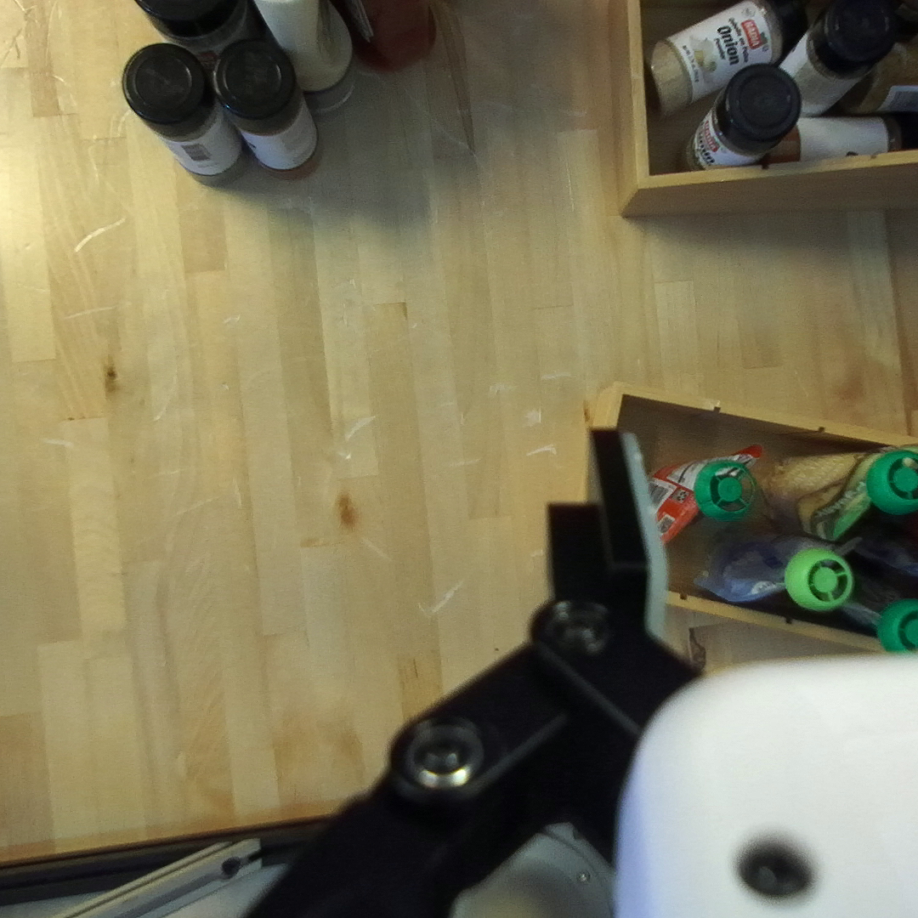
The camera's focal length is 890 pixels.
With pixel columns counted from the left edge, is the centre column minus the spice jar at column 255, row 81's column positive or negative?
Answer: positive
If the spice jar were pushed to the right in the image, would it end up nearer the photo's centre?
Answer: yes
